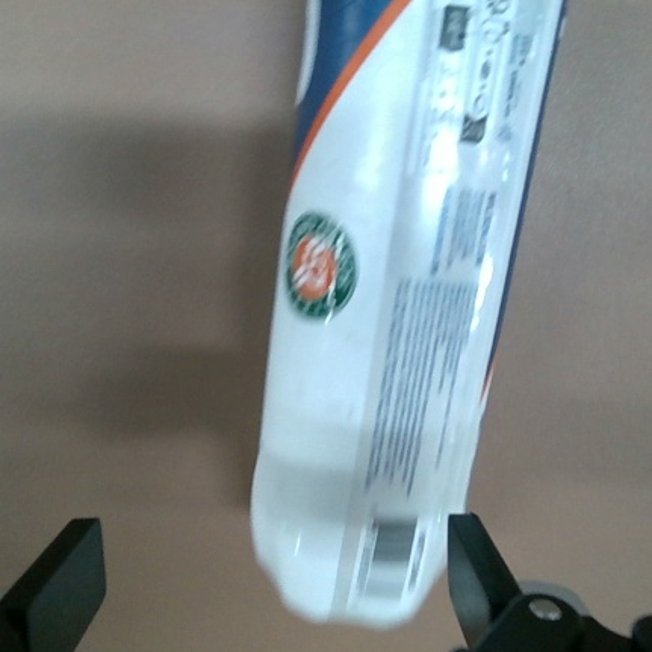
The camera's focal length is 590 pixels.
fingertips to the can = 3.1 cm to the right, 6.9 cm up, 1.0 cm back.
